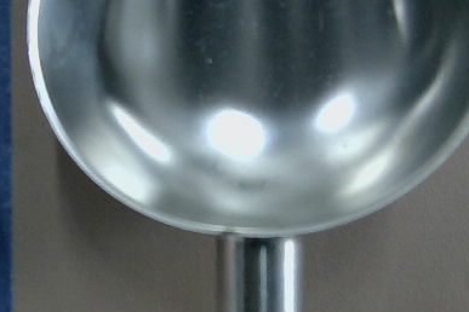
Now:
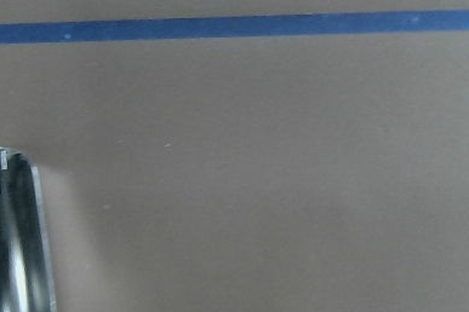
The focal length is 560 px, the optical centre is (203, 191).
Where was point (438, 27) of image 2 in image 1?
out of view
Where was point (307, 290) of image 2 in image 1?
out of view
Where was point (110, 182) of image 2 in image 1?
out of view
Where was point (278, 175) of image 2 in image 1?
out of view
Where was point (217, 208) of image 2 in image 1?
out of view
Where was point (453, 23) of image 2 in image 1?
out of view
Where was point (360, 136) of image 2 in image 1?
out of view
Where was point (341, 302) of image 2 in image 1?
out of view
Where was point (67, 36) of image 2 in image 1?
out of view
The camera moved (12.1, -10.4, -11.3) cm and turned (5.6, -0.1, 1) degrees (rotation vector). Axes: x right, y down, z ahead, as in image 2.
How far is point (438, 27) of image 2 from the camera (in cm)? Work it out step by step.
Same point in image 1: out of view, so can't triangulate
Estimated depth ≈ 27.4 cm
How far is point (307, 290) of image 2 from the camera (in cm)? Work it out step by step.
Same point in image 1: out of view, so can't triangulate
Estimated depth ≈ 27.2 cm
